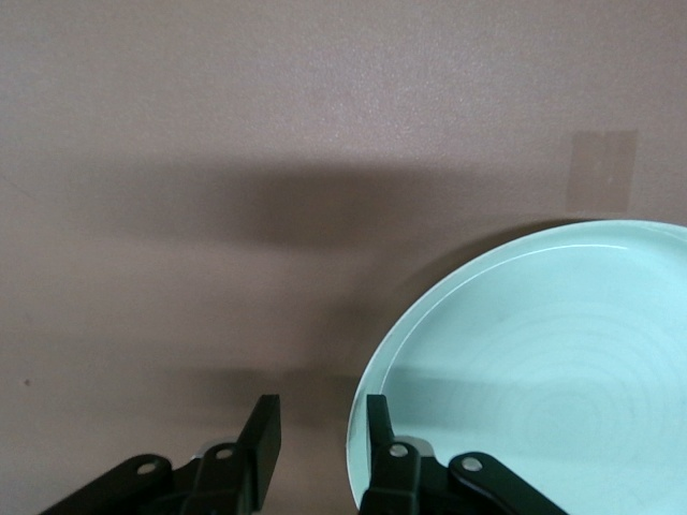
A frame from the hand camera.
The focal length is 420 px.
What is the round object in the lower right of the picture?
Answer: It is a pale turquoise plate.
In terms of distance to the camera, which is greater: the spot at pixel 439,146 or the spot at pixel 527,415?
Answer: The spot at pixel 527,415.
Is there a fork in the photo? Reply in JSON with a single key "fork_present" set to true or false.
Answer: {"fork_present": false}
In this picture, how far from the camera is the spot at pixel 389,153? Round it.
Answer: 15 cm.
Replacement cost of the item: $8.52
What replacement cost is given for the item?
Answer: The replacement cost given is $8.52.
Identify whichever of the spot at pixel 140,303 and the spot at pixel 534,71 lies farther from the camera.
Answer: The spot at pixel 140,303.
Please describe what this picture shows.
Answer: A black two-fingered gripper is over a plain brownish-grey surface, with one finger over the edge of a round, pale turquoise plate.
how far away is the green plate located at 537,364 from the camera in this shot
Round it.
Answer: 17 cm.
